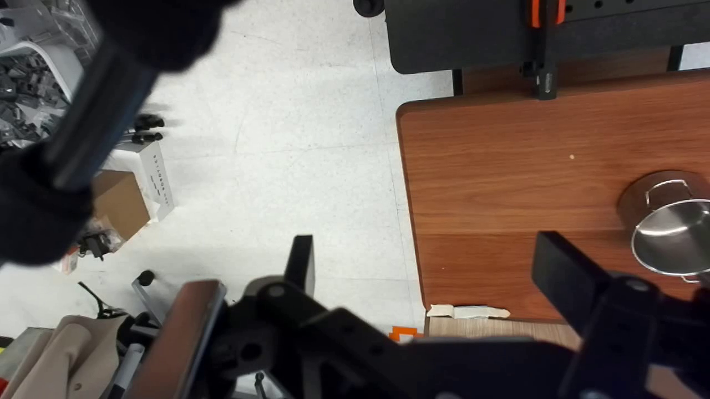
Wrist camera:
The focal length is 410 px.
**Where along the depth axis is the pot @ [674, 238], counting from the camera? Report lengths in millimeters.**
~475 millimeters

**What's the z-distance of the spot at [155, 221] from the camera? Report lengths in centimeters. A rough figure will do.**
~190 centimeters

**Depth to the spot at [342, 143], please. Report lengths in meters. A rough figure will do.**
~1.43 meters

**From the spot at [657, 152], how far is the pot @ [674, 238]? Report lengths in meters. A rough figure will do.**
~0.11 meters

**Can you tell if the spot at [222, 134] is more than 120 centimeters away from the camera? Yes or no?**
yes

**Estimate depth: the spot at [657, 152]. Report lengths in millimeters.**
~442 millimeters

